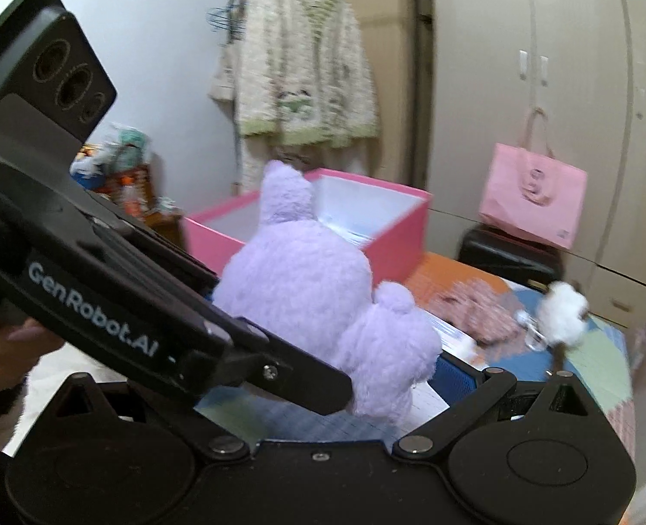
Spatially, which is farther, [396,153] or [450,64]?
[396,153]

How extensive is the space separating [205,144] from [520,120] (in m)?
1.36

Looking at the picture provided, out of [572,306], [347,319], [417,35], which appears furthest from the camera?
[417,35]

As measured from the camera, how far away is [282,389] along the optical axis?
0.09 meters

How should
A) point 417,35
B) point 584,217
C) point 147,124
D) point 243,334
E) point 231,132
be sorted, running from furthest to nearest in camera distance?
point 231,132
point 147,124
point 417,35
point 584,217
point 243,334

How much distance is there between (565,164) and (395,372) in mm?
997

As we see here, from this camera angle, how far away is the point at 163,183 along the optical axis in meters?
1.35

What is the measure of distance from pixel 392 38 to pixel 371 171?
603 mm

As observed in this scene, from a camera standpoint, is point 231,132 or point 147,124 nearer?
point 147,124

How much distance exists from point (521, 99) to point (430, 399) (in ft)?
3.24

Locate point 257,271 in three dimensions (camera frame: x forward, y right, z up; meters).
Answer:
(0.117, -0.024, -0.003)

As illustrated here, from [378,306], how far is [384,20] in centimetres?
134.3

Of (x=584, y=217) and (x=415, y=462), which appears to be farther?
(x=584, y=217)

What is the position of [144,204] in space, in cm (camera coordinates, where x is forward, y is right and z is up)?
(107.9, -67.5, 23.1)

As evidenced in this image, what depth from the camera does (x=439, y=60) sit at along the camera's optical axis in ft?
2.93

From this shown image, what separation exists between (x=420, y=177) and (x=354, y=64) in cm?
55.1

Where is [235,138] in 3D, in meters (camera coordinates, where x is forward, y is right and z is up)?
(1.550, -0.453, 0.650)

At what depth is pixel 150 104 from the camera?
116.0cm

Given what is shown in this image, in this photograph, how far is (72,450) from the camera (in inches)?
1.56

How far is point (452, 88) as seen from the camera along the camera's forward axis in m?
0.91

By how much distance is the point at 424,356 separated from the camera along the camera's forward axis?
0.12m

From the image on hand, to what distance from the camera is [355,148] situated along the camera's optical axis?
1269 millimetres

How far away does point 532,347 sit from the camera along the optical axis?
0.32 m
